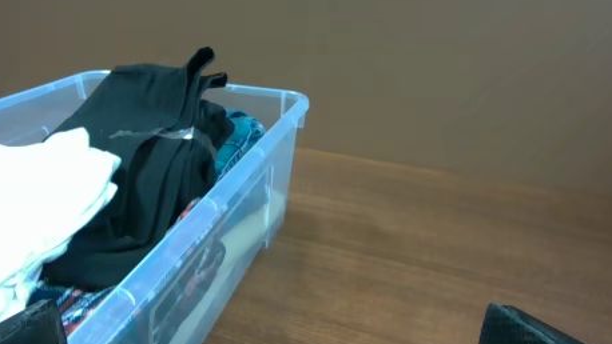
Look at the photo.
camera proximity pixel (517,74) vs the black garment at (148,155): the black garment at (148,155)
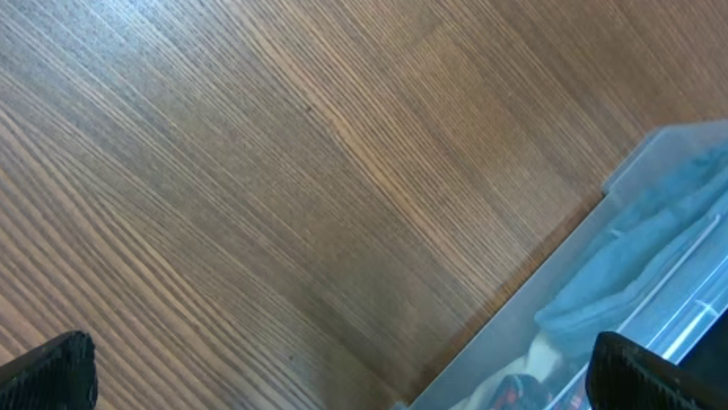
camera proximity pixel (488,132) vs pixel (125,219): pixel (125,219)
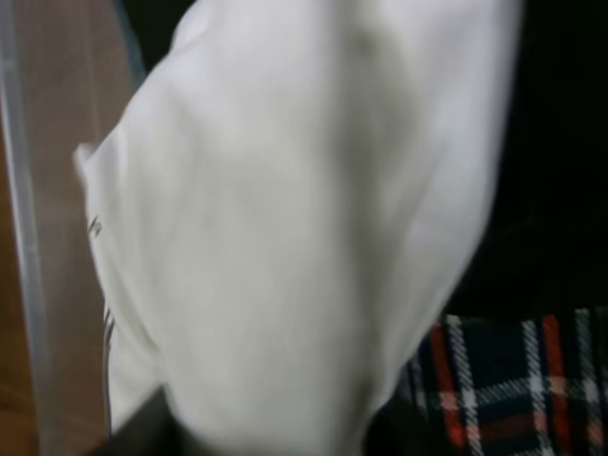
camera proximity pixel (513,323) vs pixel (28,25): pixel (513,323)
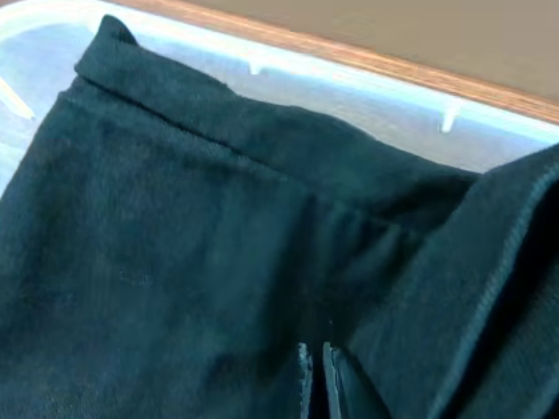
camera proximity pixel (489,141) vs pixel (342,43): pixel (489,141)
